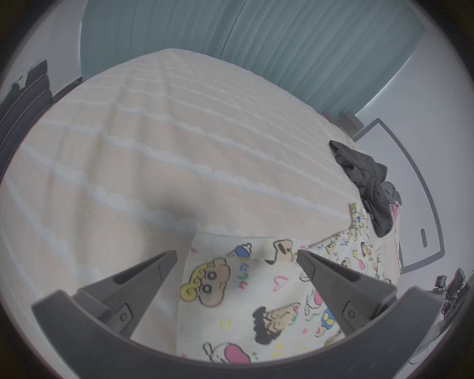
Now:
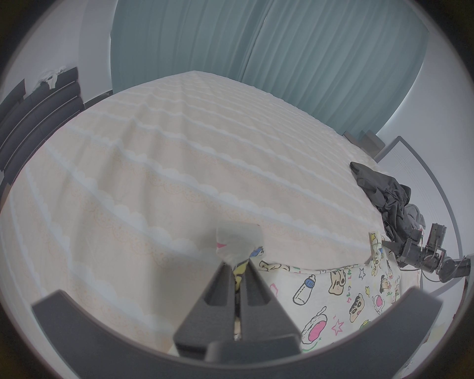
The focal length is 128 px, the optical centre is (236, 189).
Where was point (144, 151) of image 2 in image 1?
[130, 135]
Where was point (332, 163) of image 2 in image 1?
[313, 141]
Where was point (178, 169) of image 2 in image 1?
[169, 151]
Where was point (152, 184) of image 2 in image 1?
[145, 169]
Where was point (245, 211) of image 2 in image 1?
[239, 187]
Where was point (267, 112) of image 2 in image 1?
[249, 91]
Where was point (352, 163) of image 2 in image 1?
[331, 142]
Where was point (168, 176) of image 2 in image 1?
[161, 159]
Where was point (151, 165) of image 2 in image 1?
[140, 149]
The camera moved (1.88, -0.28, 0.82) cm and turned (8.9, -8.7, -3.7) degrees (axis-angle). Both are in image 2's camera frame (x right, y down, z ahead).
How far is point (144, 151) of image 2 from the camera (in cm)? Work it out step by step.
In image 1: (130, 135)
Lens distortion: too large to triangulate
Depth by eye ≈ 16.7 cm
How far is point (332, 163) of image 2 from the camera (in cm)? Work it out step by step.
In image 1: (313, 141)
Lens distortion: too large to triangulate
Depth by eye ≈ 37.8 cm
